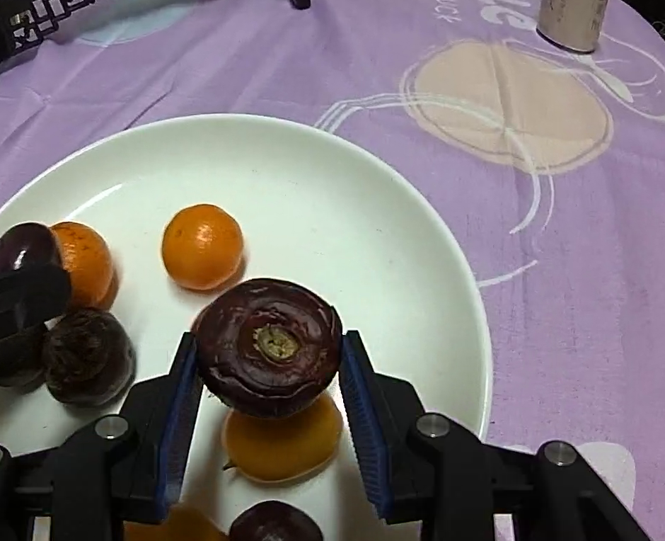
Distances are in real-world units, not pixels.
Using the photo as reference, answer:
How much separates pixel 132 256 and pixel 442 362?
0.508 ft

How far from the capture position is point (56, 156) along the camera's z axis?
264 mm

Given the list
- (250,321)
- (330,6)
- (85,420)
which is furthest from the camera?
(330,6)

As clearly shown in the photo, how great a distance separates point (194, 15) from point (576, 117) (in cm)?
38.0

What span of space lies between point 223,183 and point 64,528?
0.635 ft

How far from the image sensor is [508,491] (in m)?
0.070

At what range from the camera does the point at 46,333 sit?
0.527ft

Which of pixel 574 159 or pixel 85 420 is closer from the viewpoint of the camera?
pixel 85 420

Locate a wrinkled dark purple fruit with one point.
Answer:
[269,367]

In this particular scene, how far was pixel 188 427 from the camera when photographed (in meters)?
0.096

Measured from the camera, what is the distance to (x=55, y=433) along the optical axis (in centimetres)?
15.3

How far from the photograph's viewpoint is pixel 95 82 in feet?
1.056

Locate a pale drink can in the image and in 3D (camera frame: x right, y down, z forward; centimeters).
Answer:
(574, 3), at (22.4, -22.5, 28.7)

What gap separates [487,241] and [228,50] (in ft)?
0.875

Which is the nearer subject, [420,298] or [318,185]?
[420,298]

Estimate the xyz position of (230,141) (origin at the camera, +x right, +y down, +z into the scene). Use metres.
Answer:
(-0.053, -0.068, 0.219)

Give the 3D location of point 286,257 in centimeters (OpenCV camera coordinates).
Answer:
(-2.2, -0.6, 20.2)

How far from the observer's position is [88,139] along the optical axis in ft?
0.885

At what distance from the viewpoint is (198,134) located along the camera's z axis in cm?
21.8
